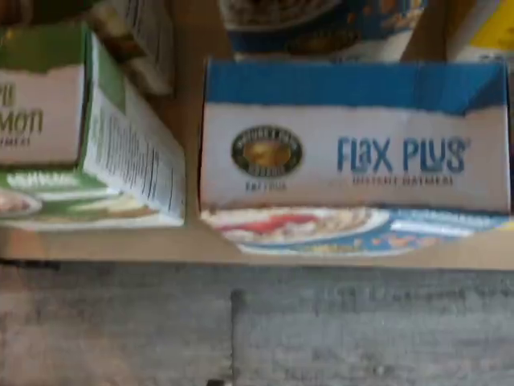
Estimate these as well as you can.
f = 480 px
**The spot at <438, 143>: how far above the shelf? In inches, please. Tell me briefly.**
Measured up from the shelf, the spot at <438, 143> is at 7.9 in.

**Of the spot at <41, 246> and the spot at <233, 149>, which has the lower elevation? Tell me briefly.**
The one that's lower is the spot at <41, 246>.

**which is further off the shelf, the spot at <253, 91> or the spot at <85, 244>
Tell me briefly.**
The one that's higher is the spot at <253, 91>.

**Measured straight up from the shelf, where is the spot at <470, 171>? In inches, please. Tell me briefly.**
Measured up from the shelf, the spot at <470, 171> is at 8.0 in.

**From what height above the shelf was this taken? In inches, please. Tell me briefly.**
The lens's height over the shelf is 15.5 in.

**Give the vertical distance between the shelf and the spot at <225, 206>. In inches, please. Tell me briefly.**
Relative to the shelf, the height of the spot at <225, 206> is 8.0 in.

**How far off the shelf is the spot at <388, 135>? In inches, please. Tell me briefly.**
The spot at <388, 135> is 7.8 in above the shelf.

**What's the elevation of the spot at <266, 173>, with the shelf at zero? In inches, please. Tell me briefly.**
Measured up from the shelf, the spot at <266, 173> is at 7.9 in.

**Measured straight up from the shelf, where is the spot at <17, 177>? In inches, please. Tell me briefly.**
Relative to the shelf, the height of the spot at <17, 177> is 7.8 in.

